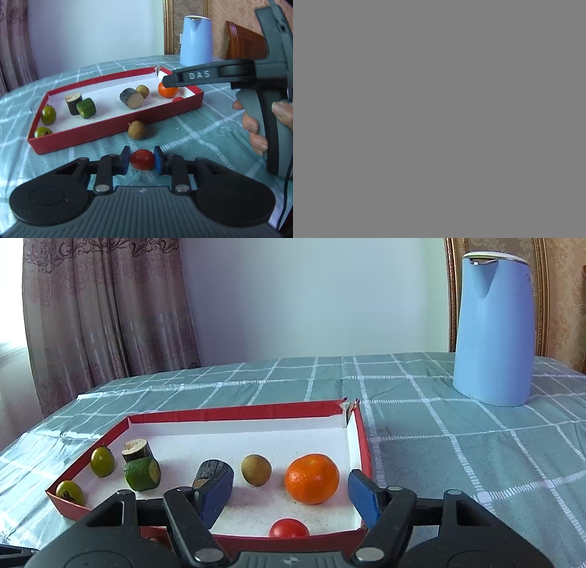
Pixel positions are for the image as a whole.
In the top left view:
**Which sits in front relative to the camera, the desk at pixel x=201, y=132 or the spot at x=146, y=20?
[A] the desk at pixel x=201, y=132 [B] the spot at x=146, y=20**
[A]

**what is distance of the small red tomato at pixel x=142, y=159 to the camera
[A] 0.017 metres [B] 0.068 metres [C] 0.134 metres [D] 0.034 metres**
[C]

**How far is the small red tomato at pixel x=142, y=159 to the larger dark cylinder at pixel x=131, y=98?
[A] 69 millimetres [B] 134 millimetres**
[B]

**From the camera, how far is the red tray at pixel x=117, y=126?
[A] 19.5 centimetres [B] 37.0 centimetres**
[A]

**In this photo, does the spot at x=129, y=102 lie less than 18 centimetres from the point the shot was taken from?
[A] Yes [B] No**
[B]

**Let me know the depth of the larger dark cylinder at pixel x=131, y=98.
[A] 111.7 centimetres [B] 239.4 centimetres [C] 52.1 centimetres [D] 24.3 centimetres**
[D]

